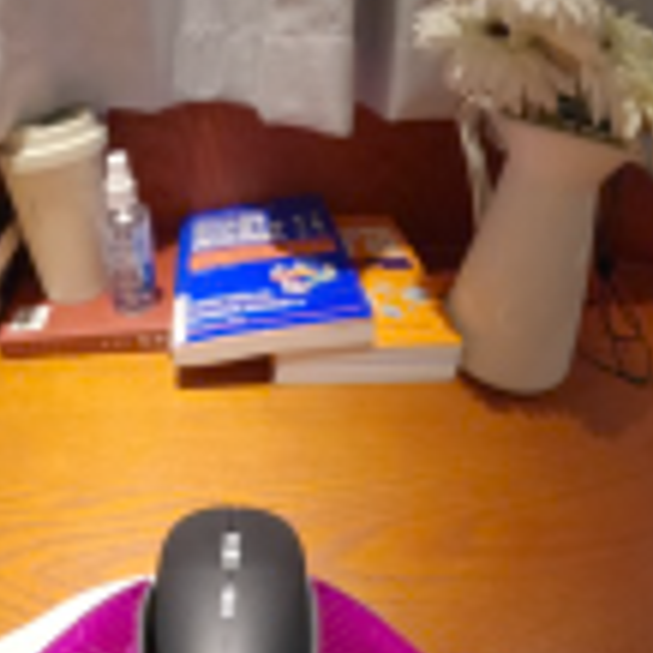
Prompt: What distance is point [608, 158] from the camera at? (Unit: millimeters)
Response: 300 millimeters

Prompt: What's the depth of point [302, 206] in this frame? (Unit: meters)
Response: 0.527 meters

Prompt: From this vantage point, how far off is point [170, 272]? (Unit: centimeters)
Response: 47.5 centimeters

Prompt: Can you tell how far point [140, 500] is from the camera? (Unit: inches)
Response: 12.0 inches

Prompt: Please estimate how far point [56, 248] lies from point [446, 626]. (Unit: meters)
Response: 0.398 meters

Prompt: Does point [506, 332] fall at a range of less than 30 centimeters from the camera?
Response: no

